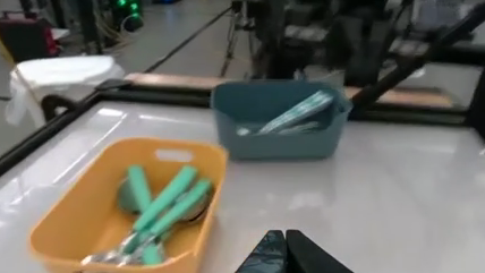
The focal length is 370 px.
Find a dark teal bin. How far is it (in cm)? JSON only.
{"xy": [277, 139], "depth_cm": 53.8}
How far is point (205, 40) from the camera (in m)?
4.678
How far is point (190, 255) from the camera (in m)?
0.308
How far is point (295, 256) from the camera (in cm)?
8.7
